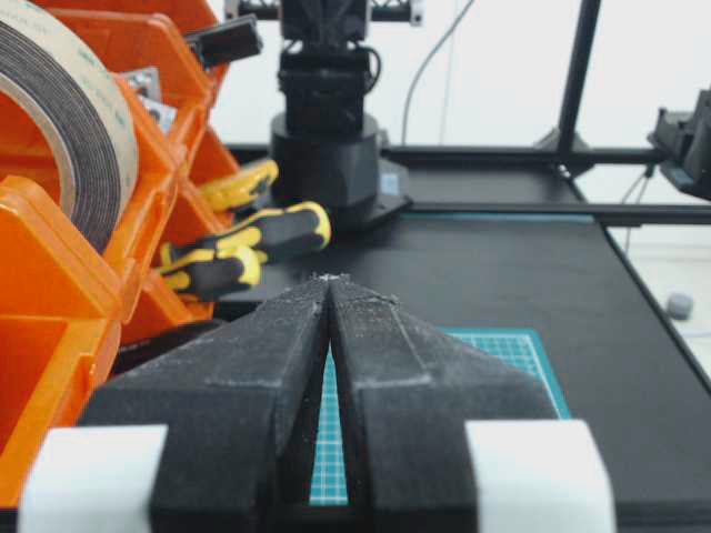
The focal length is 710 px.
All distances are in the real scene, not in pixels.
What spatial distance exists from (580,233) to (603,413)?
0.285 m

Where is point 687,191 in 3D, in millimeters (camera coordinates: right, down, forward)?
(414, -85, 845)

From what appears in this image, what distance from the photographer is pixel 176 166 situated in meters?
0.308

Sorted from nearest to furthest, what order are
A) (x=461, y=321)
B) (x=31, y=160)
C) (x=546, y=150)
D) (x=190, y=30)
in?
(x=31, y=160), (x=190, y=30), (x=461, y=321), (x=546, y=150)

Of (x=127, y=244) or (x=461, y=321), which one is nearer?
(x=127, y=244)

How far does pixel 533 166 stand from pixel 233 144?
39.2 centimetres

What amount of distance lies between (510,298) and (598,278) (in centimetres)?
10.3

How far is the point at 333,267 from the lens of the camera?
696 millimetres

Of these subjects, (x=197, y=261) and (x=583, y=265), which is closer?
(x=197, y=261)

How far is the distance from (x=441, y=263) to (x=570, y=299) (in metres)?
0.128

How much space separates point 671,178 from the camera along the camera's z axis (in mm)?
867

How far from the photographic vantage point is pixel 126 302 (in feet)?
0.751

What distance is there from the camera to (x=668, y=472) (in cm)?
48.7

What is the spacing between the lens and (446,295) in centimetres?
66.1

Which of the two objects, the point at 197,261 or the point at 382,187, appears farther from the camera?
the point at 382,187

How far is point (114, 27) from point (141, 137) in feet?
0.373

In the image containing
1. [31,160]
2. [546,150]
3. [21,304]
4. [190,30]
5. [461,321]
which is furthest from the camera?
[546,150]

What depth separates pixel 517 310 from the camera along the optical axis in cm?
64.5

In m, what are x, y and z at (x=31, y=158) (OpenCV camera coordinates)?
(-0.133, -0.045, 0.302)

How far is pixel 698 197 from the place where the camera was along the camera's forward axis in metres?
0.838

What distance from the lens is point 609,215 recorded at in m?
0.796

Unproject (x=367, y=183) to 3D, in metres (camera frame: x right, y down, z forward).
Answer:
(0.027, -0.085, 0.765)

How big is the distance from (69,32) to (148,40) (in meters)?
0.136
